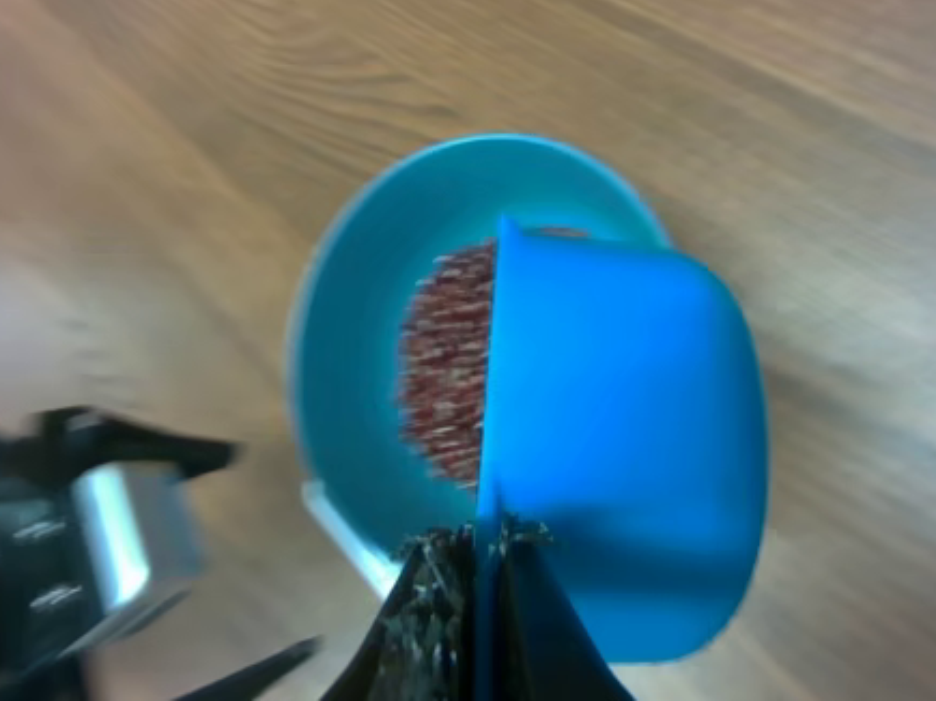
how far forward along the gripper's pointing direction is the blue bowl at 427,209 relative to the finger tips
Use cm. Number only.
22.6
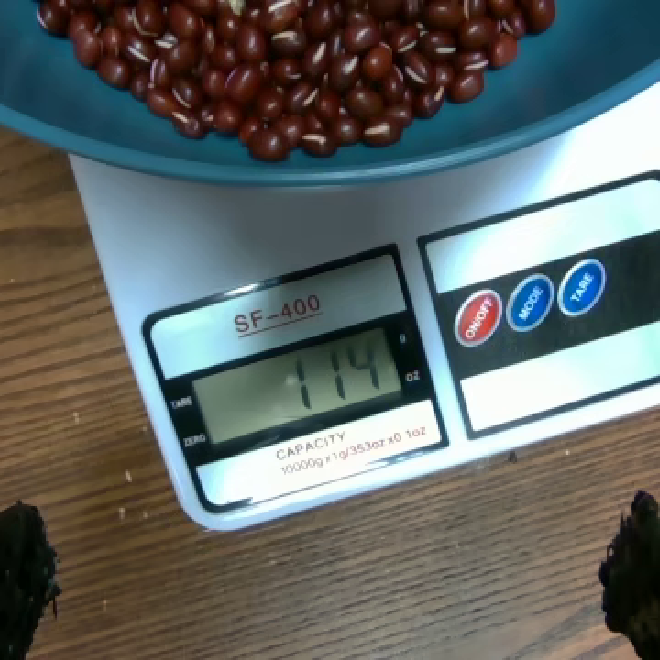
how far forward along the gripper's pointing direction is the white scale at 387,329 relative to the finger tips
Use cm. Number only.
7.0
